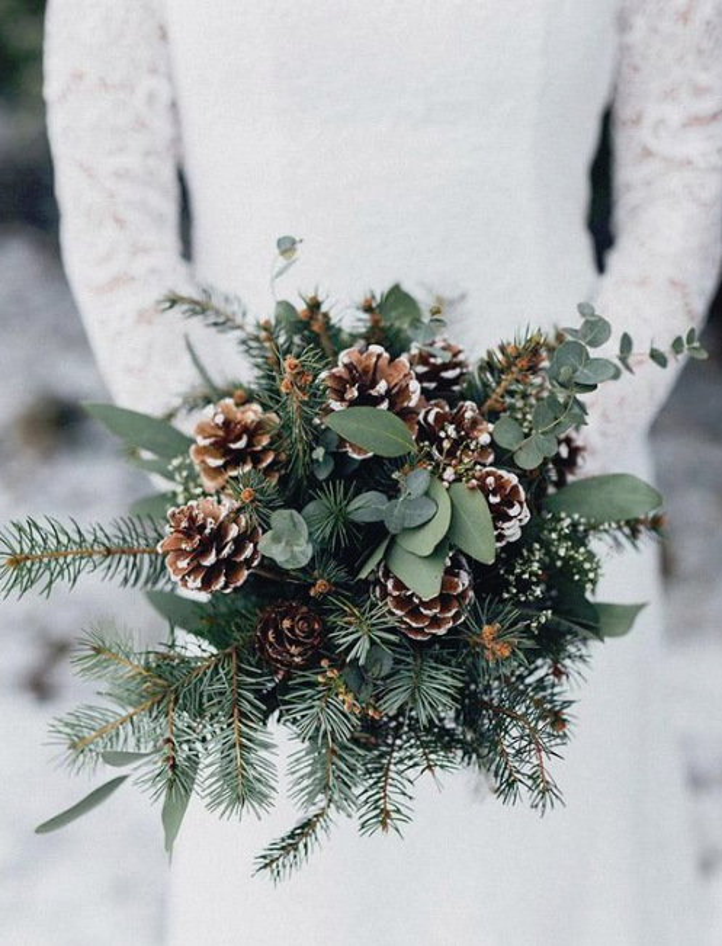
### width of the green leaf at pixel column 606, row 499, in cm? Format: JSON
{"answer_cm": 2.6}

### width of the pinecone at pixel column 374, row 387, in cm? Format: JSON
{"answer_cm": 5.3}

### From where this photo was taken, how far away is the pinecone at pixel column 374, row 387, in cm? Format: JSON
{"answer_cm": 81.2}

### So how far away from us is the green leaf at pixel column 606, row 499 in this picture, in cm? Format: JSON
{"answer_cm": 88.9}

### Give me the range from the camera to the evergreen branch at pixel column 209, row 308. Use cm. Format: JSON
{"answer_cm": 91.9}

